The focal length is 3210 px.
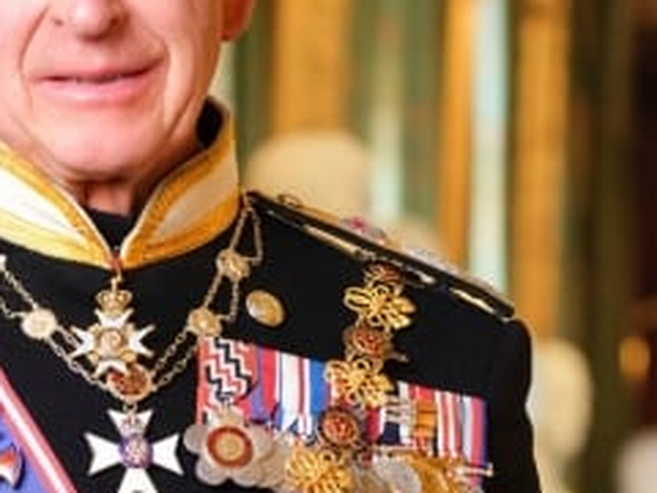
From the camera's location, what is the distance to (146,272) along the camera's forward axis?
262 centimetres

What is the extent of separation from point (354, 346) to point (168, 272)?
0.16 m

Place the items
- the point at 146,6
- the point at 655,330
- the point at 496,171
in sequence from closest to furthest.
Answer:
the point at 146,6, the point at 496,171, the point at 655,330

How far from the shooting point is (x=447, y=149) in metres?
11.9

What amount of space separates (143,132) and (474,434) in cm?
37

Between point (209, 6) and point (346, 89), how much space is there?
254 inches

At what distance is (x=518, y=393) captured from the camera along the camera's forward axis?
2.70m

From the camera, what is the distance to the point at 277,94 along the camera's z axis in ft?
27.4

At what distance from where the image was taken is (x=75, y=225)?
102 inches

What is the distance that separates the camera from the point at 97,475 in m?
2.51

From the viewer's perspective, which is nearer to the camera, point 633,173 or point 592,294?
point 592,294

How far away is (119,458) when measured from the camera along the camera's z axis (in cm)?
251

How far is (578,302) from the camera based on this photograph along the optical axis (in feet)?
48.4

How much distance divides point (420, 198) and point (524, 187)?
3205 mm

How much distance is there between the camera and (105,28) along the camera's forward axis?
2.45m

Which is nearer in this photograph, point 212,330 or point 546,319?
point 212,330

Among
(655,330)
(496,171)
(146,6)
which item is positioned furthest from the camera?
(655,330)

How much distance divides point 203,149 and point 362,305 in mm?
186

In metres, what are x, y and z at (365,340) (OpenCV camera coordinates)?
(0.03, 0.08, 2.64)

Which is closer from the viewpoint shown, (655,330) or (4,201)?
(4,201)

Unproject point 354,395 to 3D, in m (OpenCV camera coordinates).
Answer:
(0.02, 0.12, 2.60)

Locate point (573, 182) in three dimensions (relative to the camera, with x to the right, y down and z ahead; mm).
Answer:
(1143, -301, 15171)

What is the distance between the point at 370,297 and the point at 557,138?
457 inches
